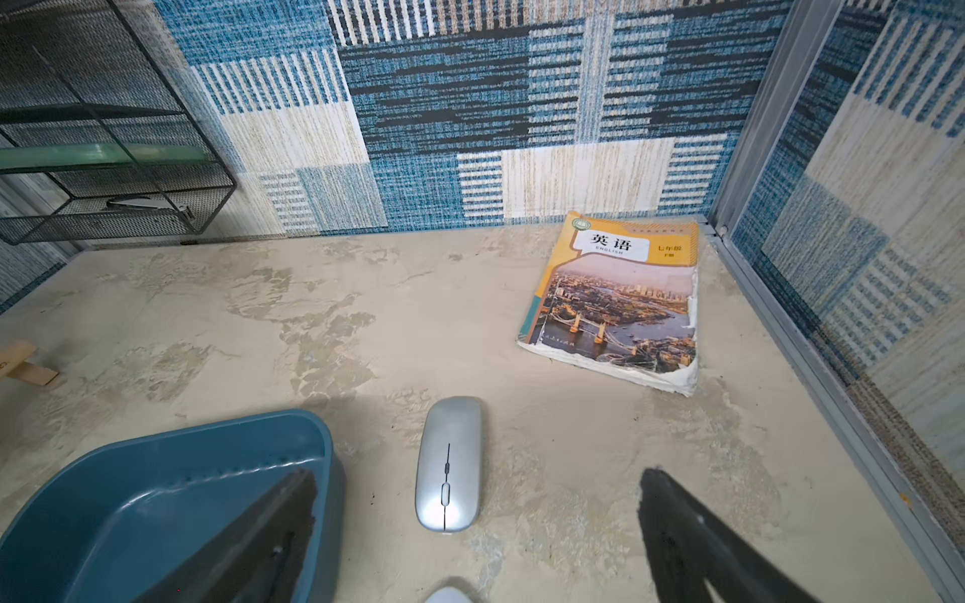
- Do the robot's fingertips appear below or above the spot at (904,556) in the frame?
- In the frame, the robot's fingertips are above the spot at (904,556).
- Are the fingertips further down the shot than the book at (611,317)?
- Yes.
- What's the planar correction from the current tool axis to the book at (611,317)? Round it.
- You'd move 0.16 metres to the right and 0.11 metres down.
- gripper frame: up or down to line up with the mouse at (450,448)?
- Shift down.
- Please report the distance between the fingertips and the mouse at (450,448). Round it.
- Close to 0.24 metres.
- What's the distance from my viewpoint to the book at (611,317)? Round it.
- It's about 0.40 metres away.
